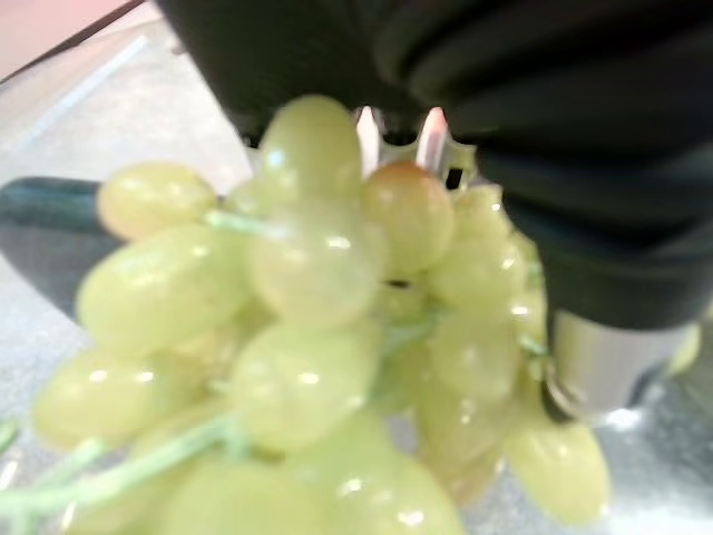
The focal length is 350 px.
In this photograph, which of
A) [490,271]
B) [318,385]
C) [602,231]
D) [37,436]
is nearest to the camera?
[602,231]

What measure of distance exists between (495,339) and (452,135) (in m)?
0.052

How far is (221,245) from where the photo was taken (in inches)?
3.14

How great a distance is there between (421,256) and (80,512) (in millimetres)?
95

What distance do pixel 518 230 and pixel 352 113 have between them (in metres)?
0.048

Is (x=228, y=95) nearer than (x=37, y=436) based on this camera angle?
Yes

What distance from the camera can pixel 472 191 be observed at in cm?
11.7

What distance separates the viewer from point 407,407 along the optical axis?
3.90 inches

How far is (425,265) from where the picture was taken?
96mm

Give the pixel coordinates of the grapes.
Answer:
(301, 336)

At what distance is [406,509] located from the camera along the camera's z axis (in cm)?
7.7

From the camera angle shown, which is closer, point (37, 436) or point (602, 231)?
point (602, 231)

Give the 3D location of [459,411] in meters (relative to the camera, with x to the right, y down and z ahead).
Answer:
(0.025, 0.031, 0.089)

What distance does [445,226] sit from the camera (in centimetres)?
9.2

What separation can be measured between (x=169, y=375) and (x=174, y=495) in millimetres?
26

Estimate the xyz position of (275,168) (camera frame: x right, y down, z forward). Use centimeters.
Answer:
(-1.8, -2.5, 7.4)

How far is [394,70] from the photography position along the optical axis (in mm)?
61

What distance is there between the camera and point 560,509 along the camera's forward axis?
8.6 cm
